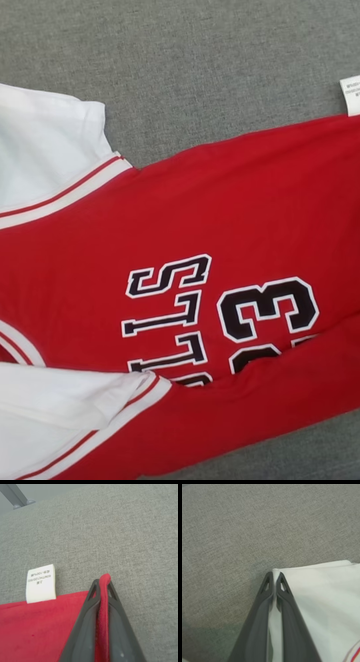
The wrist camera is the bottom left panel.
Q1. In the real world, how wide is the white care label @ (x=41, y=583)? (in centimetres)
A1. It's about 2.7 centimetres across.

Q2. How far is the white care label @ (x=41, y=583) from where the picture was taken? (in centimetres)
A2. The camera is 10.8 centimetres from the white care label @ (x=41, y=583).

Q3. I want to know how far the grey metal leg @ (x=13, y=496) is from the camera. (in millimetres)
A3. 471 millimetres.

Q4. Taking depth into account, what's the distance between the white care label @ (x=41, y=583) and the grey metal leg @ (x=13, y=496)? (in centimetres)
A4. About 55.7 centimetres, straight-line.

